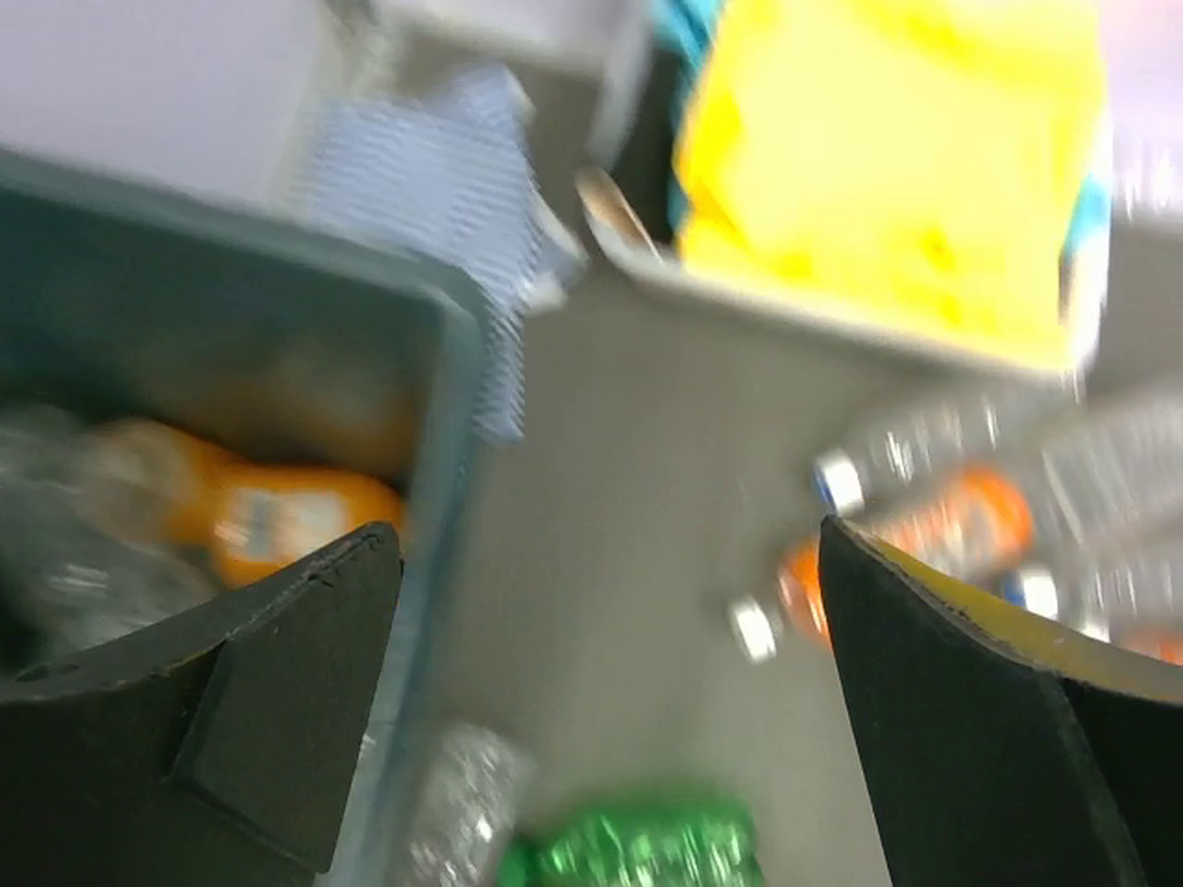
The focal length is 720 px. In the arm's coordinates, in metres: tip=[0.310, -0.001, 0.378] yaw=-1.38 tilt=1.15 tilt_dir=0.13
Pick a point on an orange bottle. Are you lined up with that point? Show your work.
Orange bottle: pixel (278, 516)
Where the gripper would land if lowered straight down: (545, 615)
Gap right in the image ≈ -0.141 m
Gap up in the image ≈ 0.043 m
Image right, in the arm's axes = (cos(yaw), sin(yaw)) = (cos(-1.38), sin(-1.38)) = (0.190, -0.982)
Image up, in the arm's axes = (-sin(yaw), cos(yaw)) = (0.982, 0.190)
Move = gap right * image right + gap up * image up = -0.141 * (0.190, -0.982) + 0.043 * (0.982, 0.190) = (0.015, 0.147) m
Target = tip + move = (0.310, -0.001) + (0.015, 0.147) = (0.325, 0.146) m
Distance to move = sqrt(0.015^2 + 0.147^2) = 0.148 m
Lined up (within 0.02 m)? 0.148 >= 0.02, so no
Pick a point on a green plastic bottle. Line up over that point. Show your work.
Green plastic bottle: pixel (668, 841)
Where the gripper would land if lowered straight down: (545, 615)
Gap right in the image ≈ 0.074 m
Gap up in the image ≈ -0.133 m
Image right, in the arm's axes = (cos(yaw), sin(yaw)) = (cos(-1.38), sin(-1.38)) = (0.190, -0.982)
Image up, in the arm's axes = (-sin(yaw), cos(yaw)) = (0.982, 0.190)
Move = gap right * image right + gap up * image up = 0.074 * (0.190, -0.982) + (-0.133) * (0.982, 0.190) = (-0.117, -0.098) m
Target = tip + move = (0.310, -0.001) + (-0.117, -0.098) = (0.193, -0.099) m
Distance to move = sqrt((-0.117)^2 + (-0.098)^2) = 0.153 m
Lined up before moving (within 0.02 m)? 0.153 >= 0.02, so no
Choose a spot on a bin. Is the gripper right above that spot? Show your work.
Bin: pixel (278, 340)
Where the gripper would land if lowered straight down: (545, 615)
Gap right in the image ≈ -0.099 m
Gap up in the image ≈ 0.075 m
Image right, in the arm's axes = (cos(yaw), sin(yaw)) = (cos(-1.38), sin(-1.38)) = (0.190, -0.982)
Image up, in the arm's axes = (-sin(yaw), cos(yaw)) = (0.982, 0.190)
Move = gap right * image right + gap up * image up = -0.099 * (0.190, -0.982) + 0.075 * (0.982, 0.190) = (0.055, 0.111) m
Target = tip + move = (0.310, -0.001) + (0.055, 0.111) = (0.365, 0.110) m
Distance to move = sqrt(0.055^2 + 0.111^2) = 0.124 m
Lined up (within 0.02 m)? 0.124 >= 0.02, so no
